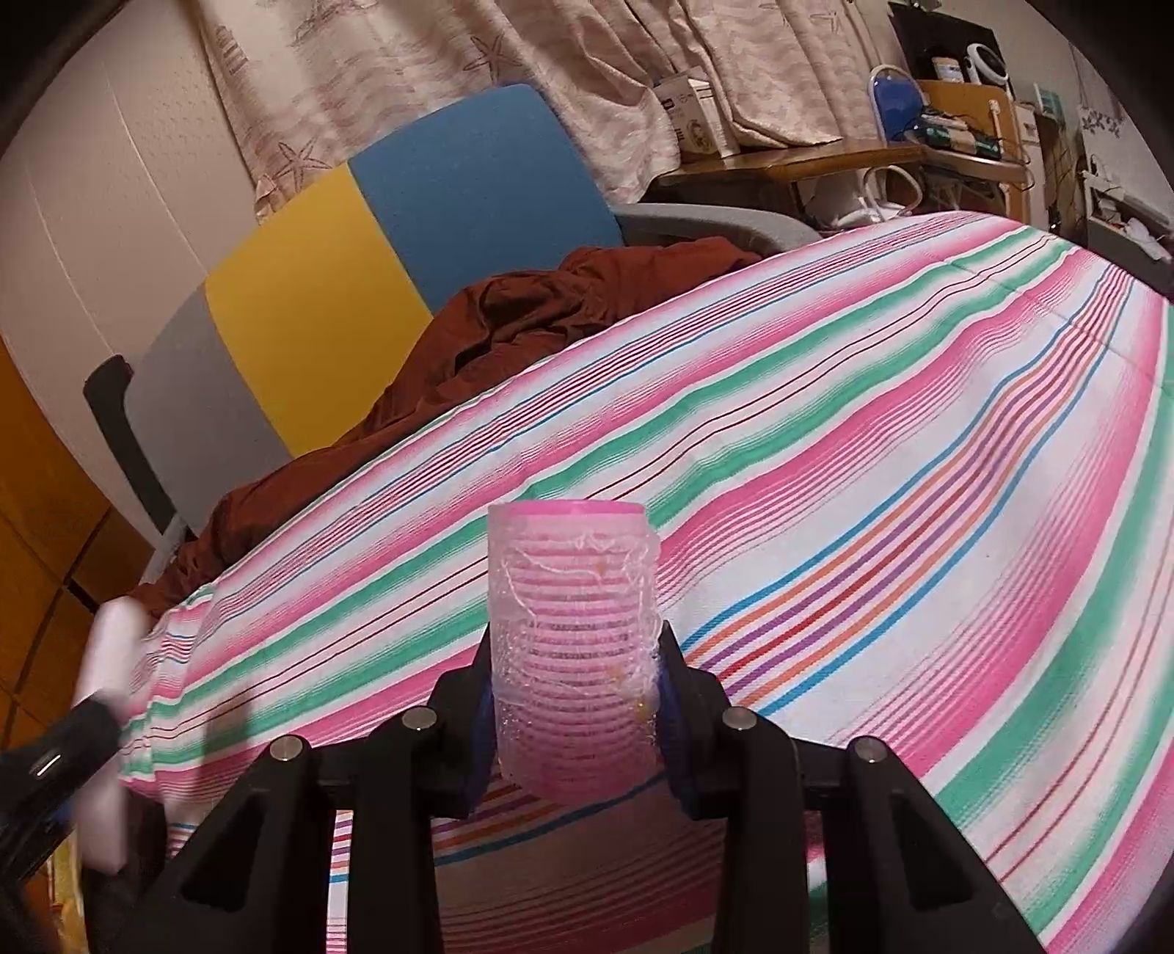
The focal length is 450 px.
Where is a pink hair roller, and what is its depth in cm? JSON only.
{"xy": [573, 646], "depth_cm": 8.9}
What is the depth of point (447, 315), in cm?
42.1
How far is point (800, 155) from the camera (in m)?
0.535
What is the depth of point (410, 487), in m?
0.246
